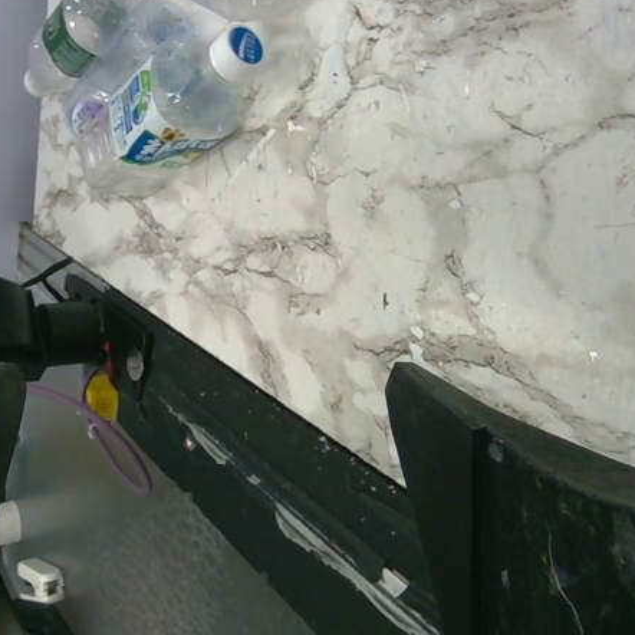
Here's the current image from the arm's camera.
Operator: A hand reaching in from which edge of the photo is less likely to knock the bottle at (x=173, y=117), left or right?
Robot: Right.
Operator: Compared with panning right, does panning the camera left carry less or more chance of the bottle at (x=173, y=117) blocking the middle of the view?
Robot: More.
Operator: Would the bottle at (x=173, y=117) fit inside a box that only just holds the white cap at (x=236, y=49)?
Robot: No.
